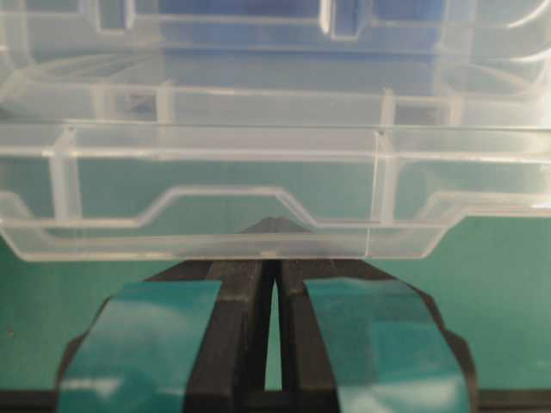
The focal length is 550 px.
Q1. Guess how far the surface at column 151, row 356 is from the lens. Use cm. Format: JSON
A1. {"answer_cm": 7.0}

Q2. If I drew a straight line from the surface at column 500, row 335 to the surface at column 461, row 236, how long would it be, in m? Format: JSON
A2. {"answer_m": 0.077}

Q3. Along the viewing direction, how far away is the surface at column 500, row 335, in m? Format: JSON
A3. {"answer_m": 0.359}

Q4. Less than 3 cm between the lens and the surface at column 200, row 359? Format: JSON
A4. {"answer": false}

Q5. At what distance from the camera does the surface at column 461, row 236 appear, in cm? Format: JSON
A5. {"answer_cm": 34.1}

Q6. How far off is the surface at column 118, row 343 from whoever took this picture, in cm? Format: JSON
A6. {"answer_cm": 7.2}

